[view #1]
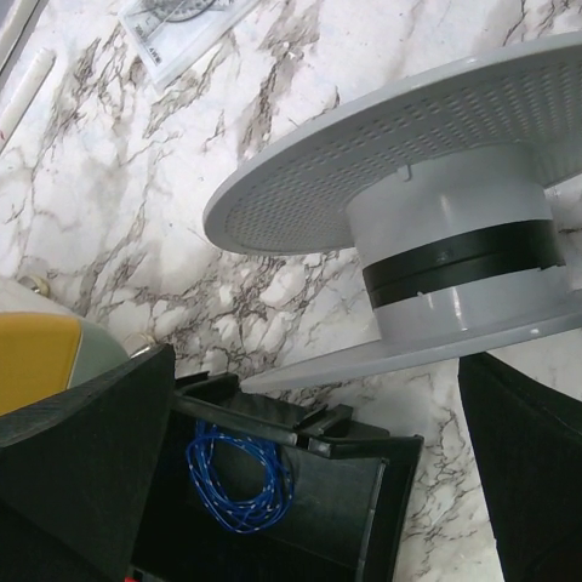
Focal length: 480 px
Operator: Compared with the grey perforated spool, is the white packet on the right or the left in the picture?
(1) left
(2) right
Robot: 1
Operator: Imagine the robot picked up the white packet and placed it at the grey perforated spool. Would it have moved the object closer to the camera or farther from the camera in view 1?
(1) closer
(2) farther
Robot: 1
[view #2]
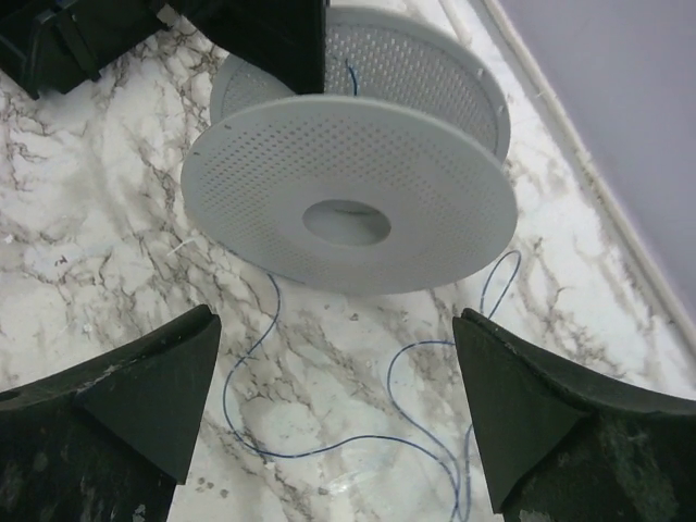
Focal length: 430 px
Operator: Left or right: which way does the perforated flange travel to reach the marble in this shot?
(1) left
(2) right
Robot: 1
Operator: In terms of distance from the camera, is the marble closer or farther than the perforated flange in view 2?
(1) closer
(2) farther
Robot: 2
